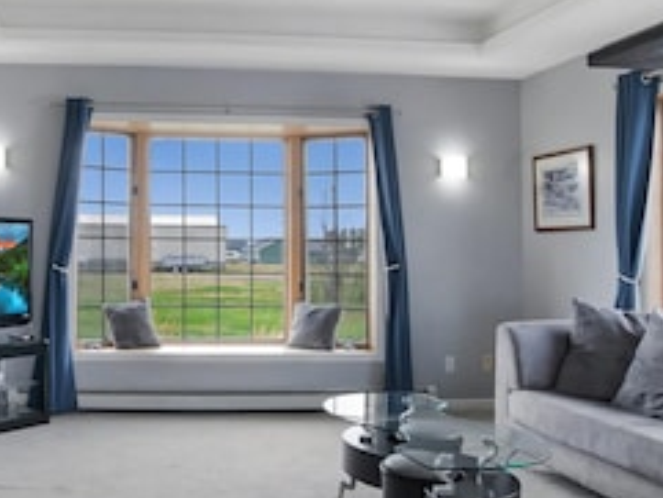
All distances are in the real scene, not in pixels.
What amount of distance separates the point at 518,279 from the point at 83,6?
3.61m

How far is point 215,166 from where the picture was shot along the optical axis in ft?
18.2

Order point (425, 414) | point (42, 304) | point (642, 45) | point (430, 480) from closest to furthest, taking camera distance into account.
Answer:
1. point (642, 45)
2. point (430, 480)
3. point (425, 414)
4. point (42, 304)

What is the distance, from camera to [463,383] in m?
5.68

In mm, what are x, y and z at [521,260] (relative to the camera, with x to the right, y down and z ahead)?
(1283, 76, 5852)

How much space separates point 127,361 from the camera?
489 centimetres

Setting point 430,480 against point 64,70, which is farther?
point 64,70

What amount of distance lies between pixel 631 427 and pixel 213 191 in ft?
10.4

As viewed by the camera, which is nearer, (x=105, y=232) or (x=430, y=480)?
(x=430, y=480)

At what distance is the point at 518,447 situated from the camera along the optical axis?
9.97ft

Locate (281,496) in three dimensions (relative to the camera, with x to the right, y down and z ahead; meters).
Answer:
(-0.25, 1.12, 3.42)

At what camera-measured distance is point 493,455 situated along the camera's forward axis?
2938mm

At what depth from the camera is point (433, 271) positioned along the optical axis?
5633 mm

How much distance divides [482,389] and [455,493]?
2.93 m

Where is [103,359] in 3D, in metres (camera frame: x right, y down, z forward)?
(-1.56, 0.75, 4.85)

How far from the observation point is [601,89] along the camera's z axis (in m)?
5.09

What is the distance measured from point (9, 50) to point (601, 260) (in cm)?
395

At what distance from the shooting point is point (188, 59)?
483cm

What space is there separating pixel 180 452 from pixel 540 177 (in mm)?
3172

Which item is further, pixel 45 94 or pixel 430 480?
pixel 45 94

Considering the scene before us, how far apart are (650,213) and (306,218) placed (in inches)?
85.2

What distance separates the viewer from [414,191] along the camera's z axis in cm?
559

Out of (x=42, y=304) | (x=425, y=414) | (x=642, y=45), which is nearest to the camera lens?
(x=642, y=45)
